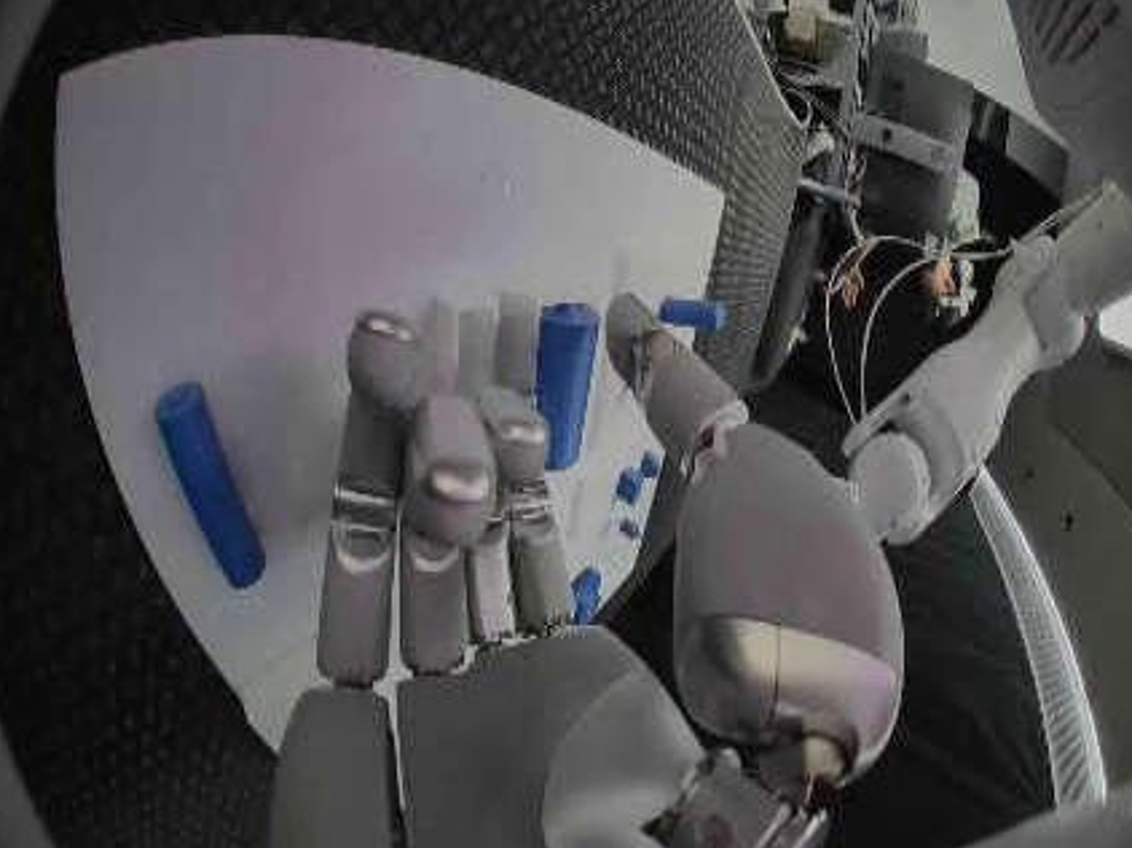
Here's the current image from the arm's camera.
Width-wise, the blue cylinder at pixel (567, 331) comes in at 2.2 cm.
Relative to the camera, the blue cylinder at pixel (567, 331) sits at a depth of 14.2 cm.
